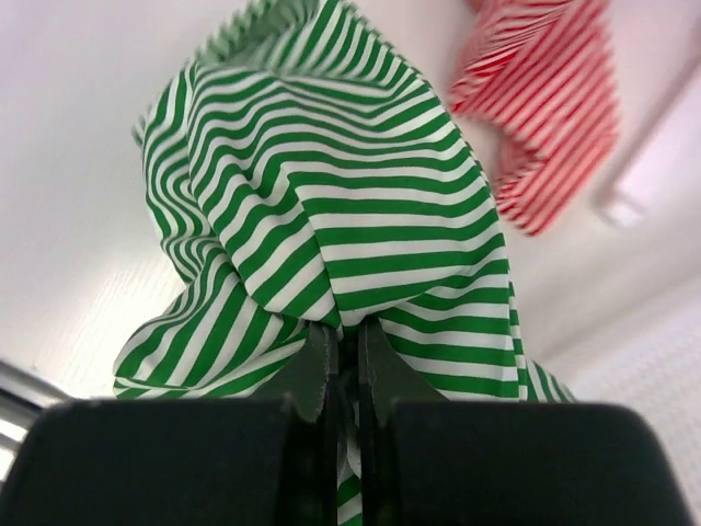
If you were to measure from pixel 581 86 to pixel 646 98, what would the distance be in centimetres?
8.1

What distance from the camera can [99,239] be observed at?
12.12 inches

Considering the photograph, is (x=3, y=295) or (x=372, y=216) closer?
(x=372, y=216)

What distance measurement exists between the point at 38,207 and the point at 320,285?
11.02 inches

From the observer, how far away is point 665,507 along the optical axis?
0.095ft

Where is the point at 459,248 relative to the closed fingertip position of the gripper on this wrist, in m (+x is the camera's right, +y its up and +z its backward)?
(0.039, 0.026, -0.003)

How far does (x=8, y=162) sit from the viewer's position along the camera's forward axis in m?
0.300

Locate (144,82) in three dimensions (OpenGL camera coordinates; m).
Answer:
(-0.153, 0.135, -0.309)

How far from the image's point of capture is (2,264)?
0.301m

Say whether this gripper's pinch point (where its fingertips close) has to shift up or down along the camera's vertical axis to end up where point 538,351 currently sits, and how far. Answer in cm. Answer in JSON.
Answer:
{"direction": "down", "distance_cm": 4.9}

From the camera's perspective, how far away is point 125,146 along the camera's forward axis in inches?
12.15

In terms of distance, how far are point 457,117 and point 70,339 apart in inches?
13.13

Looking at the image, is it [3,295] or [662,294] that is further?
[662,294]

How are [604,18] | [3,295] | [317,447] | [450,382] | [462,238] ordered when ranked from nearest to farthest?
[317,447]
[450,382]
[462,238]
[3,295]
[604,18]

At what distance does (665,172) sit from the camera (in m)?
0.340

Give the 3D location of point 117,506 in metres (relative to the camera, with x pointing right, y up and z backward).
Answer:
(-0.016, -0.016, -0.029)

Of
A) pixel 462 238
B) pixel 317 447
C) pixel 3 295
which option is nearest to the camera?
pixel 317 447

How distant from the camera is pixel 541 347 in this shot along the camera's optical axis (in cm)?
34.8

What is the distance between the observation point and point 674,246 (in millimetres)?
360

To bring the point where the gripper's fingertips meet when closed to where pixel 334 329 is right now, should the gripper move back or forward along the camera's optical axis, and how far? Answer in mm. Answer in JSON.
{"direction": "back", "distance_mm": 26}

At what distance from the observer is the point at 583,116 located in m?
0.327

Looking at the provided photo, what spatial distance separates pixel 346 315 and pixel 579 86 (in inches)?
11.77

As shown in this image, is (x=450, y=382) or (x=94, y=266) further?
(x=94, y=266)

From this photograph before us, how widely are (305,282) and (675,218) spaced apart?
14.55 inches

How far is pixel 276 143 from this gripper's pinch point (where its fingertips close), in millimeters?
71

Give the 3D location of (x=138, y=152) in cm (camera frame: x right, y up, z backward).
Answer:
(-15.7, 8.3, -30.9)

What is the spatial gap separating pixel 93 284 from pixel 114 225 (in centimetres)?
4.5
